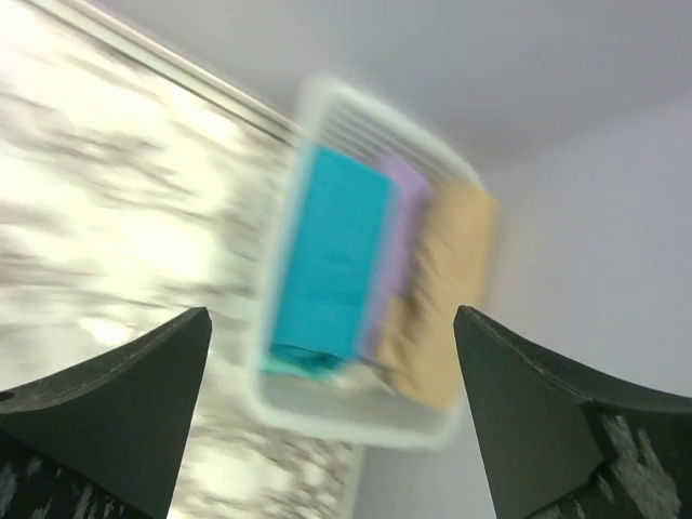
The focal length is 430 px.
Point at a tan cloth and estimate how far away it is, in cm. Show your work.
Position in the image: (416, 346)
Endpoints: (411, 398), (464, 181)
Span in the image = sqrt((464 - 411)**2 + (398 - 181)**2) = 223 px
Real span ~ 26.0 cm
Distance from the camera = focal length * real span / span in the image = 430 * 26.0 / 223 = 50.1 cm
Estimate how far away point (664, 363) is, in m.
0.334
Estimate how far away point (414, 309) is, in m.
0.471
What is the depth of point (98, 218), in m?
0.390
